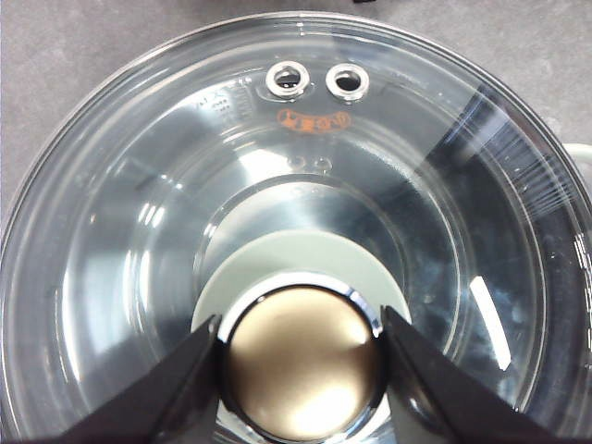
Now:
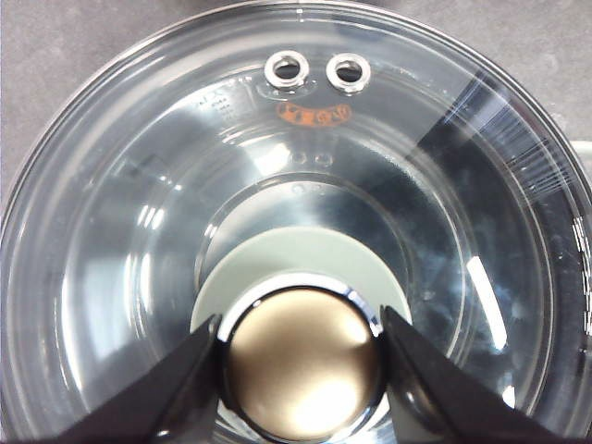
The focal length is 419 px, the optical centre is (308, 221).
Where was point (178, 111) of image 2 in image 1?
[178, 111]
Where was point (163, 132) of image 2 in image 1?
[164, 132]
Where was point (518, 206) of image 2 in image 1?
[512, 206]
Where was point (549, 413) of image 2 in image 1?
[542, 411]
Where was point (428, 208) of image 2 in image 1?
[424, 209]
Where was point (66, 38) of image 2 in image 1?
[67, 39]
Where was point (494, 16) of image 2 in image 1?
[490, 21]
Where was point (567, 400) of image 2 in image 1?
[560, 396]
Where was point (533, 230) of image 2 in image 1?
[526, 230]
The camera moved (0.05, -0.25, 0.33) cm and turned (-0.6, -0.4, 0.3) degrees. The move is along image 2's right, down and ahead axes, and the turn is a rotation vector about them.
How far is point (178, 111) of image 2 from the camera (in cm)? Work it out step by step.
Same point in image 1: (178, 111)
Lens distortion: small
Without the rotation = (178, 111) rotated by (0.6, 0.4, -0.3) degrees = (180, 107)
Parallax in y = 107 − 111 = -4 px, too small to triangulate
Depth by eye ≈ 17.5 cm
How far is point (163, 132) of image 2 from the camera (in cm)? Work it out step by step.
Same point in image 1: (164, 132)
Lens distortion: small
Without the rotation = (164, 132) rotated by (0.6, 0.4, -0.3) degrees = (166, 128)
Parallax in y = 128 − 132 = -4 px, too small to triangulate
Depth by eye ≈ 17.7 cm
